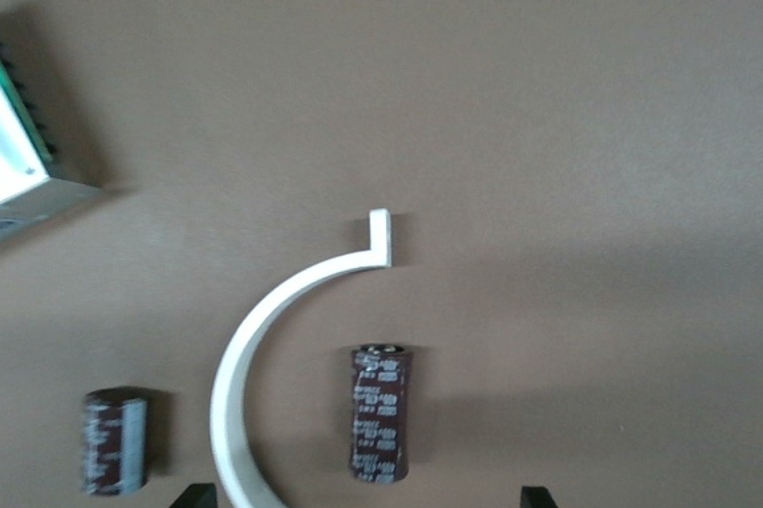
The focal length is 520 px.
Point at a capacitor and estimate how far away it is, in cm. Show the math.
Position in the image: (380, 413)
Endpoints: (353, 413), (406, 414)
Size in the image = √((406 − 353)² + (414 − 413)²) = 53 px
True size ≈ 2.4 cm
Distance from the camera = focal length × true size ÷ size in the image = 520 × 2.4 ÷ 53 = 23.5 cm
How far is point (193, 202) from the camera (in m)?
0.252
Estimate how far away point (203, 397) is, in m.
0.265
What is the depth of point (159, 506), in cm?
27.4
